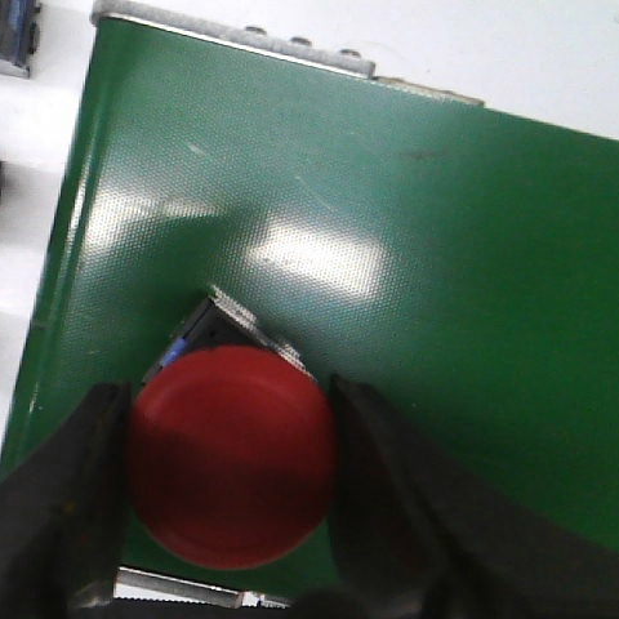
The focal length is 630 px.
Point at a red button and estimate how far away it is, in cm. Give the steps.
Position in the image: (232, 431)
Edges: (231, 347), (231, 568)
Size in the image = 568 - 347 = 221 px
Actual size ≈ 3.8 cm
Distance = focal length * actual size / size in the image = 630 * 3.8 / 221 = 10.8 cm
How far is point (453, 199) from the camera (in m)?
0.18
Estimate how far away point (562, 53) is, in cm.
24.5
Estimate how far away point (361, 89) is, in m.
0.18
